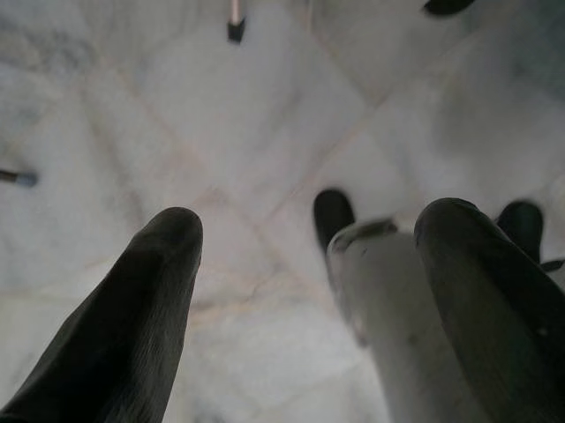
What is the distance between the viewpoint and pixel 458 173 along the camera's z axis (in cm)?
58.1

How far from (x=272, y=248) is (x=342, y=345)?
214mm

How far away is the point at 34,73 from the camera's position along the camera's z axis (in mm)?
600

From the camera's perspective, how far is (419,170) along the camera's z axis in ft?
1.91

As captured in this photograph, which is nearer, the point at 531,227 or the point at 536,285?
the point at 536,285

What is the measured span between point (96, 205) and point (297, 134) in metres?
0.38

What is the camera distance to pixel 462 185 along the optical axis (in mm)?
583

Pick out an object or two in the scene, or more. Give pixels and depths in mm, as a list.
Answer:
- marble floor [133, 115]: 599 mm

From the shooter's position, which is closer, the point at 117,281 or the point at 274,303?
the point at 117,281

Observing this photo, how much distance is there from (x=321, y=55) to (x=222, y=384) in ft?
1.99

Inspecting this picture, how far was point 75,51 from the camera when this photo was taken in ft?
1.94

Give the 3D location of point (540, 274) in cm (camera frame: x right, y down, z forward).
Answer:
(4.8, 1.2, 6.7)

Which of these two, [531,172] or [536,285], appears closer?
[536,285]

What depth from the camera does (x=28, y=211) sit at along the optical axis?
639mm

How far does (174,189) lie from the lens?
612mm

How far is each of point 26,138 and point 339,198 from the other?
0.56 meters

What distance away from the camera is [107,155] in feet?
2.01

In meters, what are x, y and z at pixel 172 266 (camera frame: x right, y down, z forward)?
(-0.024, 0.011, 0.075)
